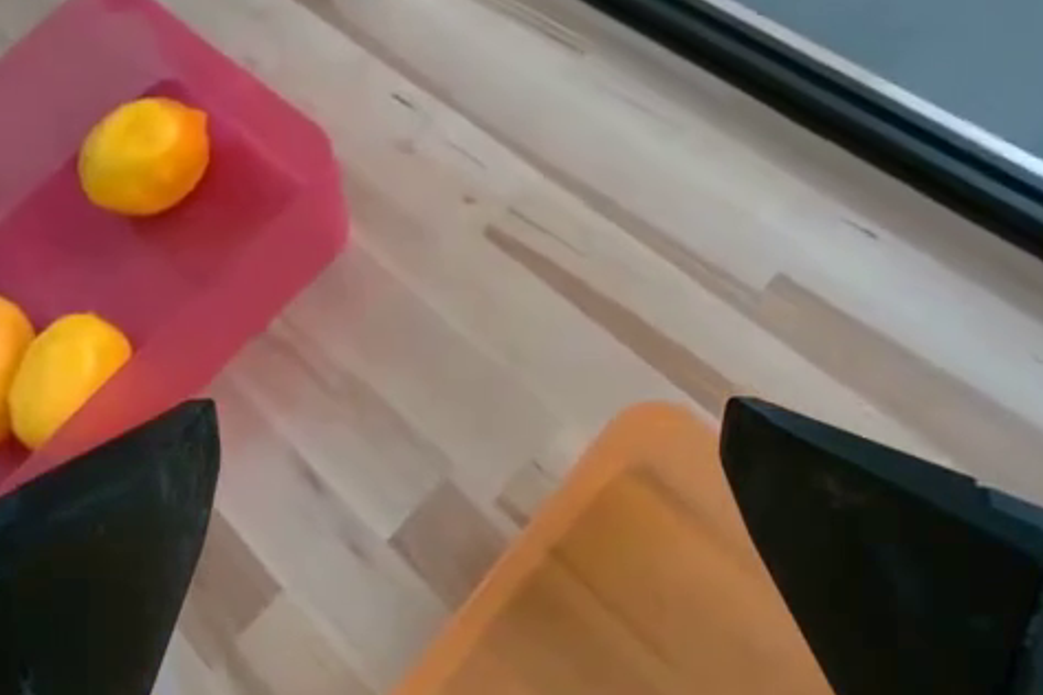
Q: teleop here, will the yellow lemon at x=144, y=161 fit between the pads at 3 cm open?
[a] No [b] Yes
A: [a] No
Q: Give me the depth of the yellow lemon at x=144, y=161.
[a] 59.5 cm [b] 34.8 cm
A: [b] 34.8 cm
